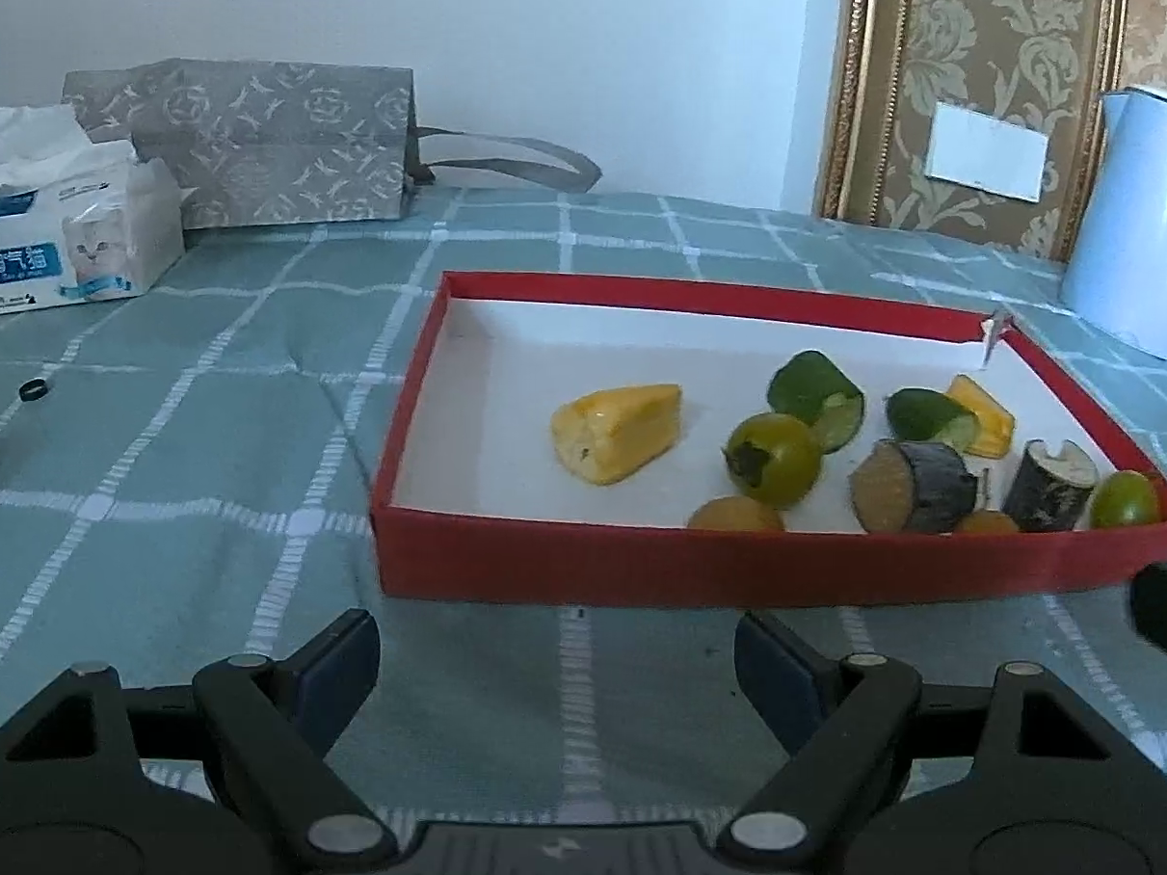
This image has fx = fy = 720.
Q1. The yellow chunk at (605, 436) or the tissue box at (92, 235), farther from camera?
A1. Of the yellow chunk at (605, 436) and the tissue box at (92, 235), the camera is farther from the tissue box.

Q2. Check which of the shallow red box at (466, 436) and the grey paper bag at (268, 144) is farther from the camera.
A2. Comparing how far the shallow red box at (466, 436) and the grey paper bag at (268, 144) are from the camera, the farther is the grey paper bag.

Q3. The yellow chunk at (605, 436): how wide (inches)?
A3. In reality, the yellow chunk at (605, 436) is 1.2 in wide.

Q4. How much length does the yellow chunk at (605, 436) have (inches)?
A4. The longest side of the yellow chunk at (605, 436) is approximately 1.9 in.

